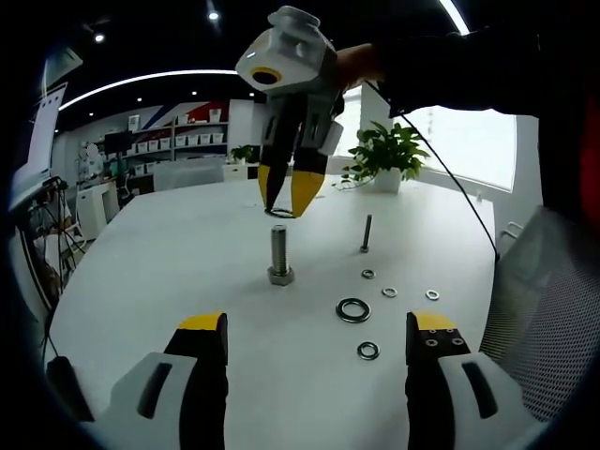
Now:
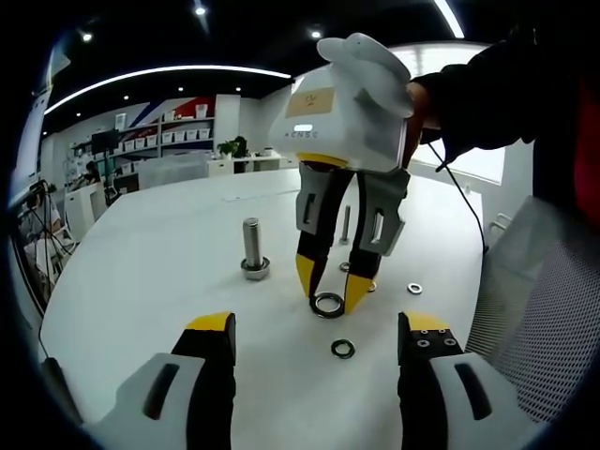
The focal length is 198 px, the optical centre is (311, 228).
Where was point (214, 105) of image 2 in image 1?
[227, 110]
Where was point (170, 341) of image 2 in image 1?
hidden
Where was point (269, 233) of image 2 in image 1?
[294, 240]
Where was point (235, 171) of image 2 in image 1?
[249, 176]
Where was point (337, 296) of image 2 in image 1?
[362, 302]
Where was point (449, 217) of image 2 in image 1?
[463, 225]
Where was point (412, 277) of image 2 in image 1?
[430, 284]
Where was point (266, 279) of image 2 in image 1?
[291, 284]
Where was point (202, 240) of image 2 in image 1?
[222, 244]
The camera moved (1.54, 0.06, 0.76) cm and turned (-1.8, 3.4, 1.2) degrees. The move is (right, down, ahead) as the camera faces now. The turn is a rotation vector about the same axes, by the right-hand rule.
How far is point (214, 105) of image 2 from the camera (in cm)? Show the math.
Match in image 1: (227, 110)
Lens distortion: too large to triangulate
Depth by eye ≈ 409.7 cm
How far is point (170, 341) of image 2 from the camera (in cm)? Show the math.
Match in image 1: hidden, so can't triangulate
Depth by eye ≈ 11.8 cm
